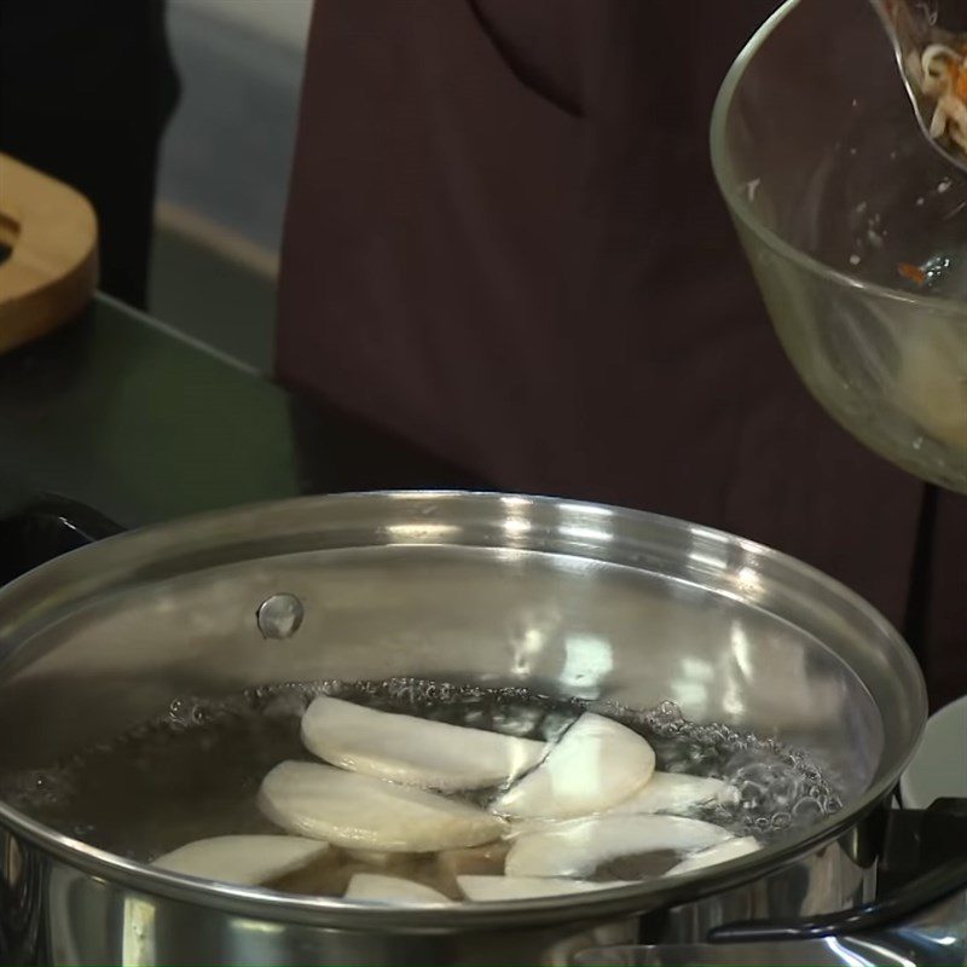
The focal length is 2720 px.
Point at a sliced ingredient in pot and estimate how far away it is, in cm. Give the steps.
Position in the image: (370, 810)
Edges: (259, 791), (501, 834)
Apparent size = √((501 − 259)² + (834 − 791)²) = 246 px
Physical size ≈ 7.2 cm
Distance = focal length × physical size ÷ apparent size = 2720 × 7.2 ÷ 246 = 79.6 cm
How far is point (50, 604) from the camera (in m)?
0.808
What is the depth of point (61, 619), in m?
0.811
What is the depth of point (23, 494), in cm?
101.7
